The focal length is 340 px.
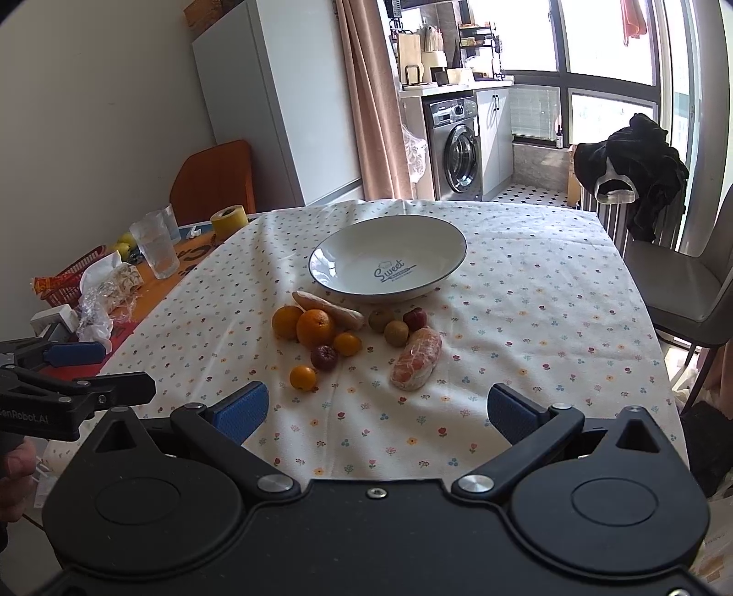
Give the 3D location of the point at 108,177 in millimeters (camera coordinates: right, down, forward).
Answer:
(-1075, -506, 987)

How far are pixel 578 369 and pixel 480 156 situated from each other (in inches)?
85.87

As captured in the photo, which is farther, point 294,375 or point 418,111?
point 418,111

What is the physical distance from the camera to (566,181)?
238.0 cm

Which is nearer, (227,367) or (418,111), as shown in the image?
(227,367)

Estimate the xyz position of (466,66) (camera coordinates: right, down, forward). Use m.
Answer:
(0.748, -1.969, 2.271)

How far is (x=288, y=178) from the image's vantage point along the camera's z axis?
3.811ft

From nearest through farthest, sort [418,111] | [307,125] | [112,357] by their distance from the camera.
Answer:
[112,357] < [307,125] < [418,111]

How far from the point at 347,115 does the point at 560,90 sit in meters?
2.000

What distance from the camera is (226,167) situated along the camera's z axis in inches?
46.43

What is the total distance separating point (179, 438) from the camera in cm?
7.4

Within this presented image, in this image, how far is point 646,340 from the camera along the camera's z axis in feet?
0.925

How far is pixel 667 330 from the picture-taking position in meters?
0.753

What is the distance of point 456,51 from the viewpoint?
226.0 cm

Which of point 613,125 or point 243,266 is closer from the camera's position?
point 243,266

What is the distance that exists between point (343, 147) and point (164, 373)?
3.810ft

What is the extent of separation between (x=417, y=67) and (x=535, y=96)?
1334 mm

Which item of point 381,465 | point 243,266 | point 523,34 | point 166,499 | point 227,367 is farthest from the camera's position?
point 523,34

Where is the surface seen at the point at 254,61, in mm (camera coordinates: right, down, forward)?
(-422, -842, 915)

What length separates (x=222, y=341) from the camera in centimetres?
40.3

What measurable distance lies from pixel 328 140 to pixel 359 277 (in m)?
0.963

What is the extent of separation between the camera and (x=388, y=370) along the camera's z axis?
1.075 feet

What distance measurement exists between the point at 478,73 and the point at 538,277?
2555 millimetres
